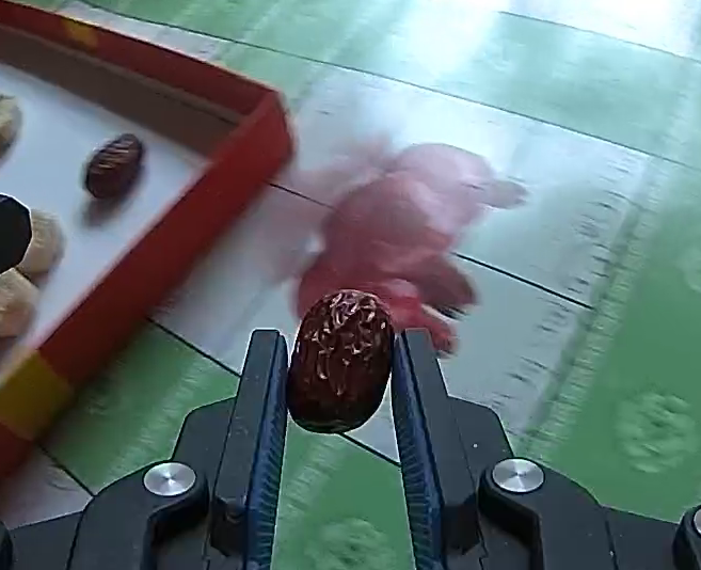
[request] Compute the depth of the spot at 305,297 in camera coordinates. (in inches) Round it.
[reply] 8 inches
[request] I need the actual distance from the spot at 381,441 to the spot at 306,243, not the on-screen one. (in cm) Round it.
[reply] 8 centimeters
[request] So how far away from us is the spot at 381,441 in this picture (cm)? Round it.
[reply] 18 centimeters
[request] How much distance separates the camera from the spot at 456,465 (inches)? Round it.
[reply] 4 inches
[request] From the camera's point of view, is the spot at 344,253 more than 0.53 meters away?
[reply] No
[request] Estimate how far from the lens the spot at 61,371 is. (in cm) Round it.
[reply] 19 centimeters
